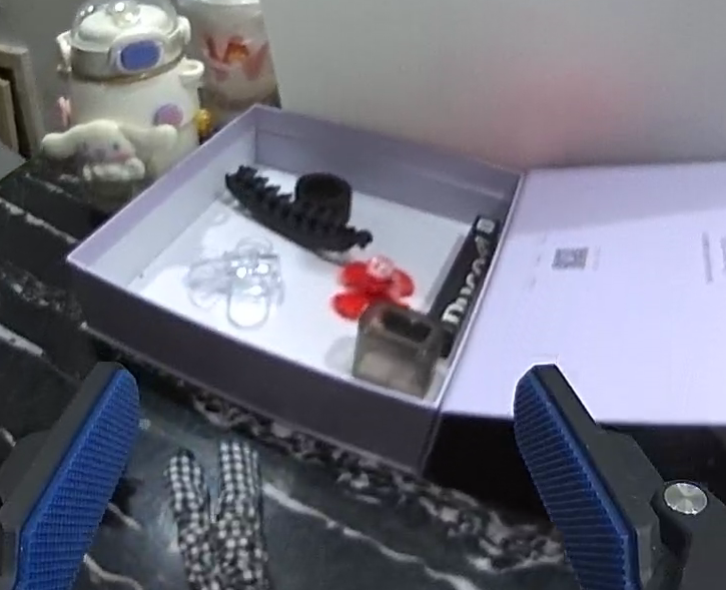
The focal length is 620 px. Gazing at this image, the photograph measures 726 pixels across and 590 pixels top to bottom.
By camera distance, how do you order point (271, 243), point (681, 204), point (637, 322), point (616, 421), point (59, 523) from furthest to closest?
point (271, 243) → point (681, 204) → point (637, 322) → point (616, 421) → point (59, 523)

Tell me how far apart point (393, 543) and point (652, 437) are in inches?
6.51

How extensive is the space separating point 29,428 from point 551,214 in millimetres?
330

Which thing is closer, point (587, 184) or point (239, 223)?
point (587, 184)

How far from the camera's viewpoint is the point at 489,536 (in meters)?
0.287

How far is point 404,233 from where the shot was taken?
449 millimetres

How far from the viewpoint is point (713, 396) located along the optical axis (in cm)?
22.4

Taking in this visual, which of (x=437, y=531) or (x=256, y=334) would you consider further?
(x=256, y=334)

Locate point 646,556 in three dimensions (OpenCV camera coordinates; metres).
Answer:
(0.038, 0.036, 0.072)

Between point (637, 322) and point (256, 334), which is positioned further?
point (256, 334)

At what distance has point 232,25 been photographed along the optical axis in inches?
18.85

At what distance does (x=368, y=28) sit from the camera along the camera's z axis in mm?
367

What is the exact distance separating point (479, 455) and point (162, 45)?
0.308 metres

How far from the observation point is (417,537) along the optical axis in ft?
0.934

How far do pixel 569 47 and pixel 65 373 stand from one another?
0.356 m

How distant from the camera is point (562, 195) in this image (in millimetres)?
380

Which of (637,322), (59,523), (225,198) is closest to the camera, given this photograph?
(59,523)

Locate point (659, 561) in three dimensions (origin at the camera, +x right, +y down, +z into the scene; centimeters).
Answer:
(4.0, 3.8, 7.2)

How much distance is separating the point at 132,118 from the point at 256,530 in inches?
10.44

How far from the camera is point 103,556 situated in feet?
0.846

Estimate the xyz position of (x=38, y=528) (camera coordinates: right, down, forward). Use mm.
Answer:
(-43, 34, 72)

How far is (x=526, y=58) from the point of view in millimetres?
348

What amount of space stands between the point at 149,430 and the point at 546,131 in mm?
310
